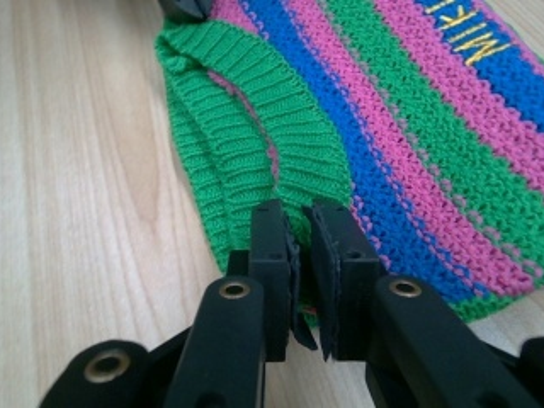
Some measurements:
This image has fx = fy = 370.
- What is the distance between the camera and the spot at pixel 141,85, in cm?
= 15.0
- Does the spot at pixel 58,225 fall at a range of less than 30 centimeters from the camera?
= Yes
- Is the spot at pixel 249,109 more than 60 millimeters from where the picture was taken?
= Yes
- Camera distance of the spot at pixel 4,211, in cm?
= 12.3
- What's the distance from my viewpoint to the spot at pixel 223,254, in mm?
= 104
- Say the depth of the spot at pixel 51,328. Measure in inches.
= 4.2
